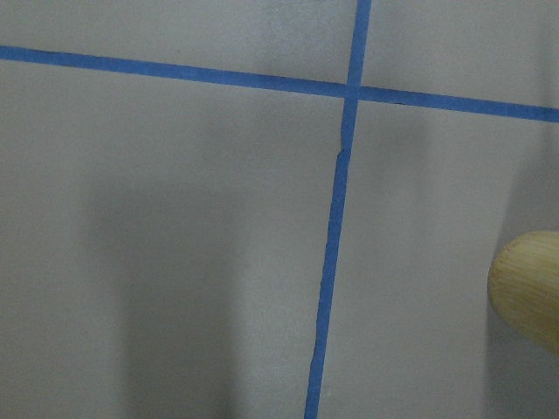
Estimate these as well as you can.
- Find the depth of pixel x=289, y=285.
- 308 millimeters
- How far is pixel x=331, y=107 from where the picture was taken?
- 299 millimeters
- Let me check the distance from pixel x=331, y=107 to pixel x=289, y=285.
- 138 millimeters
